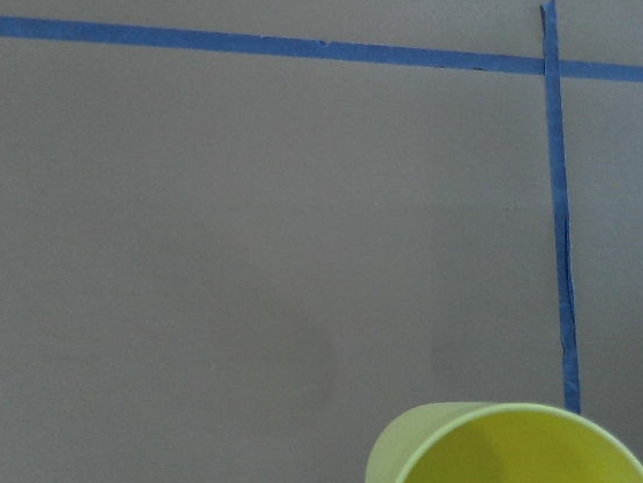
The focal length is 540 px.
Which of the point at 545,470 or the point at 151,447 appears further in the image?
the point at 151,447

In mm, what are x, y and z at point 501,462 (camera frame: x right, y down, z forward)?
(70, 86, 207)

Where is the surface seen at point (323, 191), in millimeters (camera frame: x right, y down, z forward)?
(1, -26, 278)

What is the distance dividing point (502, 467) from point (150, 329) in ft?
0.546

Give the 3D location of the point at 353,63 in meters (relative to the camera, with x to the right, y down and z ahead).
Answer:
(0.017, -0.095, 0.287)

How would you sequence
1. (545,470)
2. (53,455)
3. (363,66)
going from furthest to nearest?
1. (363,66)
2. (53,455)
3. (545,470)

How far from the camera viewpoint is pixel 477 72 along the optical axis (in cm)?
30.0

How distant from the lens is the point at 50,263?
0.251 m

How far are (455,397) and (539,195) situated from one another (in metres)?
0.122

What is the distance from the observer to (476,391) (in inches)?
11.27

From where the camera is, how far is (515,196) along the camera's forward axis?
299 mm

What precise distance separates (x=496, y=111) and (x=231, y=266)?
171mm

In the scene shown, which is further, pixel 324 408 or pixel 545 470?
pixel 324 408

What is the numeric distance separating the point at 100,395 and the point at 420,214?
0.181 metres

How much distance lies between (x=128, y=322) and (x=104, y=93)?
0.362 ft

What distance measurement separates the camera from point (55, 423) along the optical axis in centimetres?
24.7

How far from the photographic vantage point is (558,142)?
12.07 inches

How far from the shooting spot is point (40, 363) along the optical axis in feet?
0.812

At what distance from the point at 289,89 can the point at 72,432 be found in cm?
19.5

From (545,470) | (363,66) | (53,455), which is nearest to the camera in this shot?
(545,470)

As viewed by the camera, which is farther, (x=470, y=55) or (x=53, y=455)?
(x=470, y=55)

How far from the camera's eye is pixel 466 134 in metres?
0.296

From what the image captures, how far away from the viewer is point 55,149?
0.838 feet
